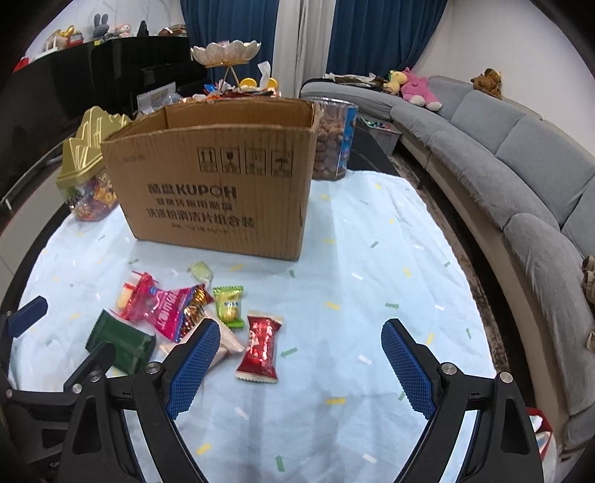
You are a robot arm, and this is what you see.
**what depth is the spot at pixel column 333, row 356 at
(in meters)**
About 0.190 meters.

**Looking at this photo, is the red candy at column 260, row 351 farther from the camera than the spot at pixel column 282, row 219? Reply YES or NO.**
NO

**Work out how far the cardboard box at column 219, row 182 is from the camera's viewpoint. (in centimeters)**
About 18.7 centimeters.

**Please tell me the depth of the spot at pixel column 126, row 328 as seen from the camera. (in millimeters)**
Roughly 174 millimeters from the viewpoint.

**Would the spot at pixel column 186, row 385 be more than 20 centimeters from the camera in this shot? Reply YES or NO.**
NO

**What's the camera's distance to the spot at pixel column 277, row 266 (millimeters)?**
I'd estimate 254 millimeters.

